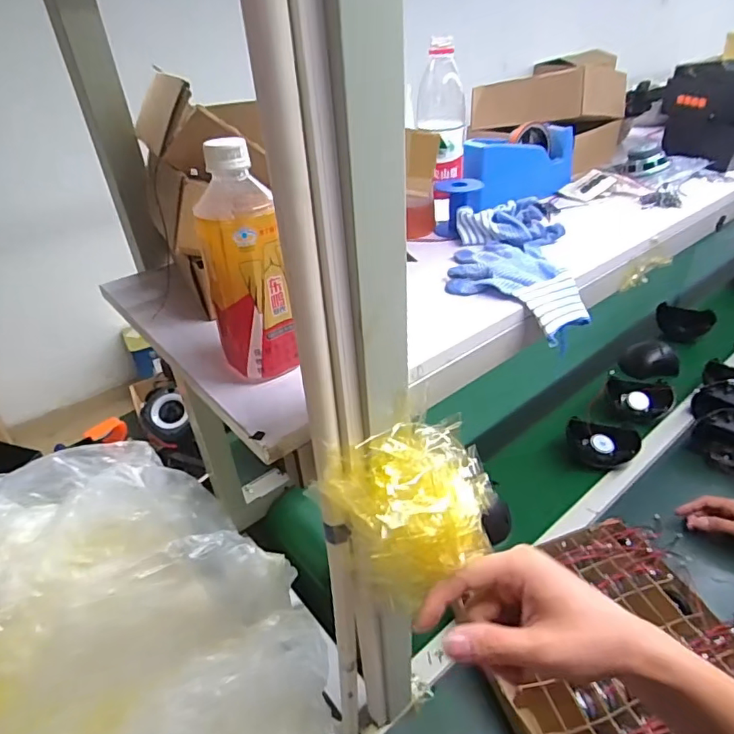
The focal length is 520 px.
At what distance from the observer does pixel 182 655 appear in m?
0.658

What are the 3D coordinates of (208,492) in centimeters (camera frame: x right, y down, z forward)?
(-28.5, 22.6, 92.7)

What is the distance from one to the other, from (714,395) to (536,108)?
0.675 m

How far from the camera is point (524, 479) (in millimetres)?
1002

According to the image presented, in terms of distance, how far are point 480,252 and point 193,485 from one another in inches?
24.66

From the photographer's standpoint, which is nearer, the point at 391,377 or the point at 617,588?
the point at 391,377

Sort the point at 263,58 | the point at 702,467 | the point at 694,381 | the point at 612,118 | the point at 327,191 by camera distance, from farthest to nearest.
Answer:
the point at 694,381 → the point at 702,467 → the point at 612,118 → the point at 327,191 → the point at 263,58

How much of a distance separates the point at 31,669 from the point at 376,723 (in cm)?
42.3

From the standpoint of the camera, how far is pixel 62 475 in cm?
87.9

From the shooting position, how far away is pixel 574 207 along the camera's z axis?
763 millimetres

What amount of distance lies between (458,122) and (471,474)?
51.3 centimetres

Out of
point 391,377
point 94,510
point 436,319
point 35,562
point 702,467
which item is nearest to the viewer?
point 391,377

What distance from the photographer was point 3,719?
548 mm

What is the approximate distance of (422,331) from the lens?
0.509 metres

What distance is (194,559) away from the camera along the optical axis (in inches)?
30.15

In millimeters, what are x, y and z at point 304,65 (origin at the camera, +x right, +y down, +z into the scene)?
(-29, -138, 236)

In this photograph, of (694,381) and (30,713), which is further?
(694,381)

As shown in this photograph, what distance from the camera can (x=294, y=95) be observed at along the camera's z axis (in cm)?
24.2

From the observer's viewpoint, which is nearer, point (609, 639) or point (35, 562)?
point (609, 639)

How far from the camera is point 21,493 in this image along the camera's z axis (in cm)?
85.5

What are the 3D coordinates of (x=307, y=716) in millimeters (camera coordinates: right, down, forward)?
(-70, 412, 607)

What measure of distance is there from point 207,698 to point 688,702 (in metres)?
0.479

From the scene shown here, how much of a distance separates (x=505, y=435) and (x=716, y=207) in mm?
520
